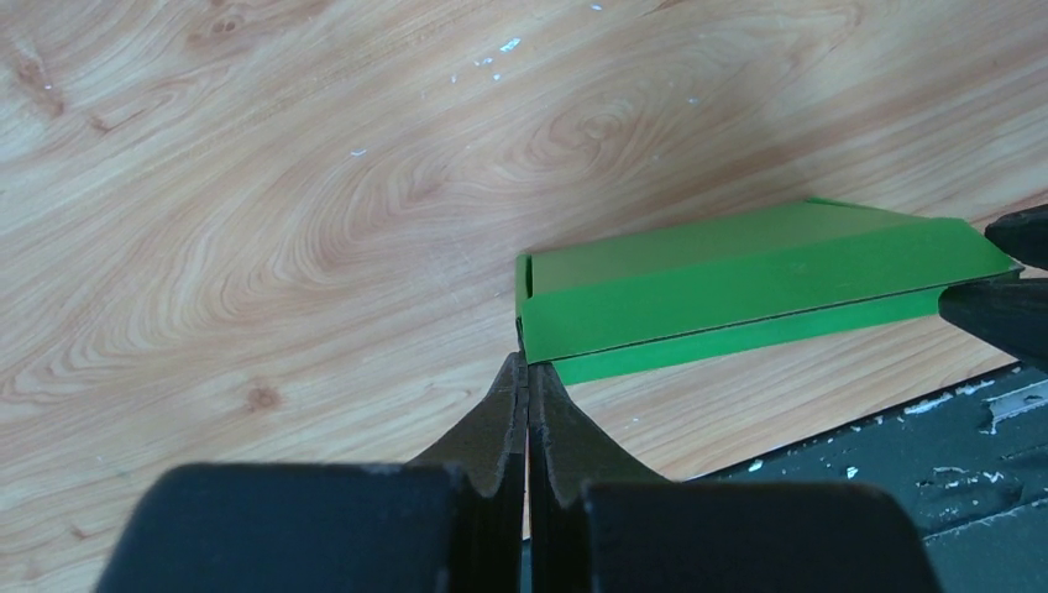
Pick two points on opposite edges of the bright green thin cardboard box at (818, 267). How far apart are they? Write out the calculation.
Physical size ≈ 12.3 cm
Opposite edges: (518, 325), (980, 236)
Size in the image = √((980 − 518)² + (325 − 236)²) = 470 px
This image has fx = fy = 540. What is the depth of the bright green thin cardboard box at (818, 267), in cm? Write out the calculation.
Distance = focal length × physical size / size in the image = 540 × 12.3 / 470 = 14.1 cm
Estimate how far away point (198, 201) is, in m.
0.24
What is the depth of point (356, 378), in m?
0.25
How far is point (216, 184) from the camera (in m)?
0.24
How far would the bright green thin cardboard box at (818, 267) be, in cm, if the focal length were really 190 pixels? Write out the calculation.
Distance = focal length × physical size / size in the image = 190 × 12.3 / 470 = 5.0 cm
